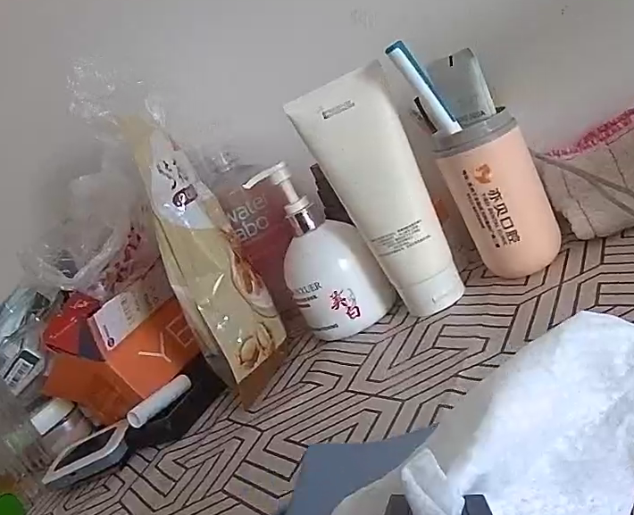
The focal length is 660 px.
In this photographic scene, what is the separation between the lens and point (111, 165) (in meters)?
0.575

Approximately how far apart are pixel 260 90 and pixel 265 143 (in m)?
0.050

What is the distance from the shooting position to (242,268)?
50.4 centimetres

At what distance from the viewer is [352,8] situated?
54.4 cm

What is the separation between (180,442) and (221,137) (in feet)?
0.962

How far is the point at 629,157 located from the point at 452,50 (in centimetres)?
16.5

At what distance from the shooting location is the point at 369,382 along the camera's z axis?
0.427 m

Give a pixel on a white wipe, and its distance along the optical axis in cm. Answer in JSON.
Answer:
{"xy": [605, 422], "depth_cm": 14.4}

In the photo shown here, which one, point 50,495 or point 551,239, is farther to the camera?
point 50,495

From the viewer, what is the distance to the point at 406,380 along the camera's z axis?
15.88 inches

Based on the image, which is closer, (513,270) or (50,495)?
(513,270)

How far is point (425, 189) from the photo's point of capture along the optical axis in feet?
1.535

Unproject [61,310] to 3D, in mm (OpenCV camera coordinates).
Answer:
(-270, 46, 664)

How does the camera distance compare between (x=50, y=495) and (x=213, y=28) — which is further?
(x=213, y=28)

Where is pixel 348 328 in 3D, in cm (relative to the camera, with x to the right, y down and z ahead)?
(2.4, 5.4, 51.3)

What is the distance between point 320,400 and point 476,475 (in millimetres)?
314

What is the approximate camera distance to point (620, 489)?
0.465ft

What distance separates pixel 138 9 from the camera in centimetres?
63.6
